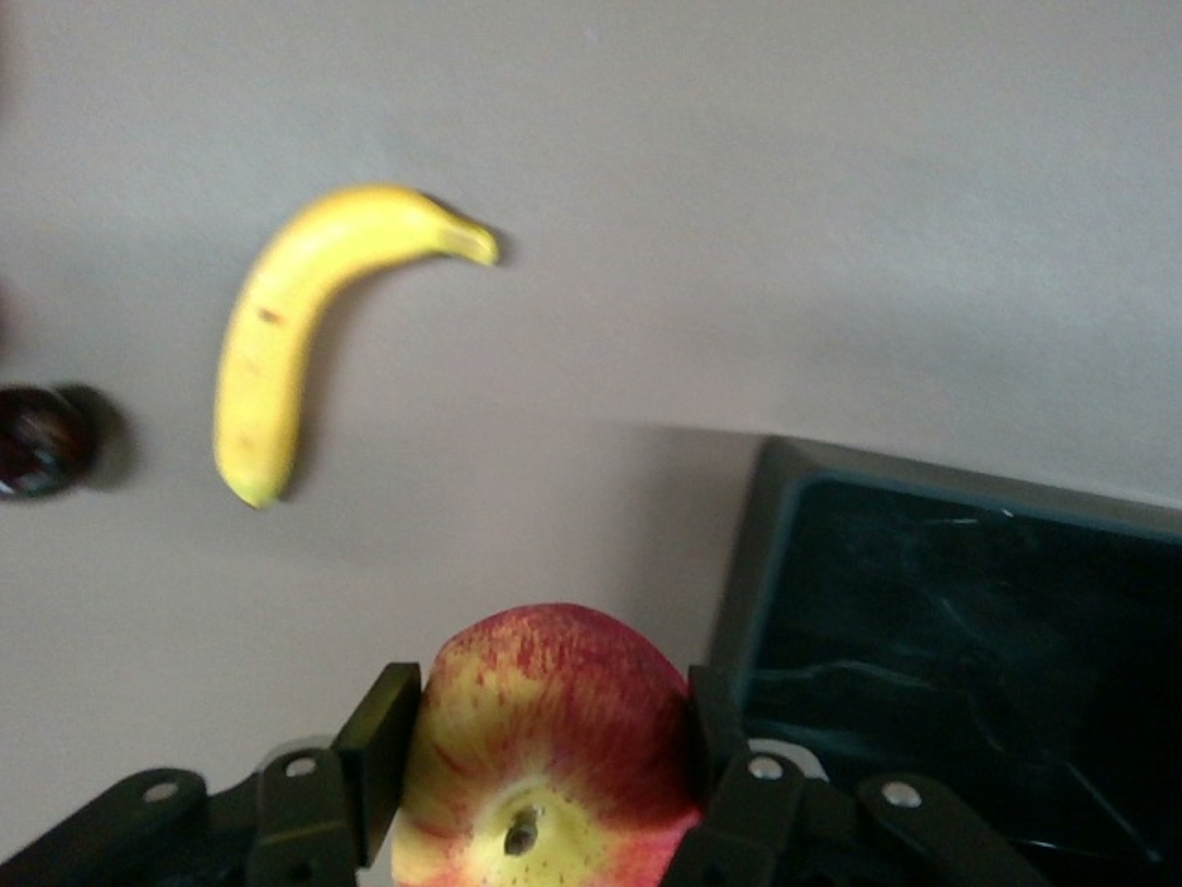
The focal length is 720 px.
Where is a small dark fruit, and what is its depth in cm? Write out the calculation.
Location: (37, 442)
Opposite edges: (48, 390), (48, 494)
Size in pixels = 494 - 390 = 104 px
Real size ~ 5.2 cm
Distance from the camera = focal length * real size / size in pixels = 720 * 5.2 / 104 = 36.0 cm
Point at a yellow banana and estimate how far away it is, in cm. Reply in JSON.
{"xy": [298, 333], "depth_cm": 34.4}
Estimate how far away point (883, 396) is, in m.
0.371
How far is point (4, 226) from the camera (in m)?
0.368
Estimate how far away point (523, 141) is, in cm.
34.8
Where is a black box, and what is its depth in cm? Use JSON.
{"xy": [867, 555], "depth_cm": 39.2}
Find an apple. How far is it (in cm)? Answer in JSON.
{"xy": [542, 749], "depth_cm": 13.3}
